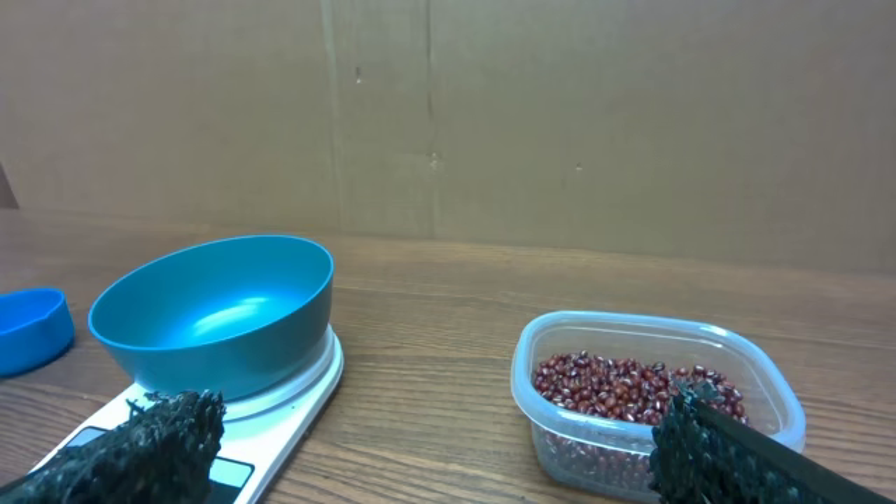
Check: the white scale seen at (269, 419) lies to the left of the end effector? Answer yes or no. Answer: yes
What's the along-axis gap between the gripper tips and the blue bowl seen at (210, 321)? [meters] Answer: The blue bowl seen at (210, 321): 0.261 m.
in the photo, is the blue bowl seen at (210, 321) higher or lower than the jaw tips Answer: In the photo, the blue bowl seen at (210, 321) appears higher than the jaw tips.
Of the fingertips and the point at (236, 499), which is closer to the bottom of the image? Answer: The point at (236, 499) is closer to the bottom edge than the fingertips.
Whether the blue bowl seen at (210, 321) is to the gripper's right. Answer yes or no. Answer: no
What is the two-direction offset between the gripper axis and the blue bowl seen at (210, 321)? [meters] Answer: To line the gripper up with the blue bowl seen at (210, 321) in its own frame, it should move 0.207 m to the left and 0.150 m down.
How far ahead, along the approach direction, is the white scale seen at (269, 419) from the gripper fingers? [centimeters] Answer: Estimated 16.8 cm.
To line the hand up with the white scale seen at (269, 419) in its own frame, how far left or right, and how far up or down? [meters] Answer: You'd move 0.125 m to the left and 0.170 m down.
